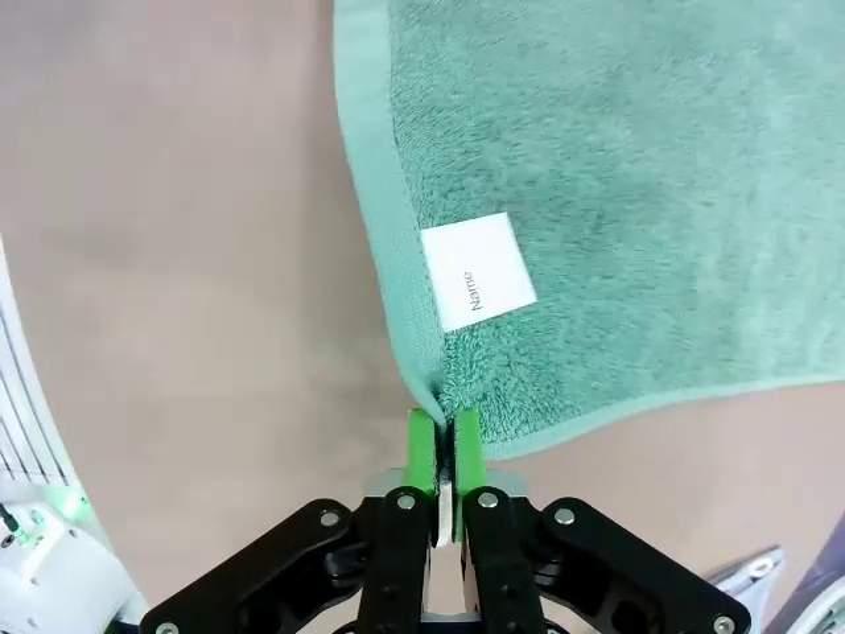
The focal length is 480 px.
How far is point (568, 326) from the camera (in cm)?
19.1
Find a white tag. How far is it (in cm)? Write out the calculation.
Location: (478, 271)
Edges: (467, 220), (490, 317)
Apparent size = √((490 − 467)² + (317 − 220)²) = 100 px
Physical size ≈ 3.8 cm
Depth = focal length × physical size ÷ apparent size = 480 × 3.8 ÷ 100 = 18.2 cm
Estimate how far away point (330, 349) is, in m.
0.192
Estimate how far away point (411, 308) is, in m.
0.153
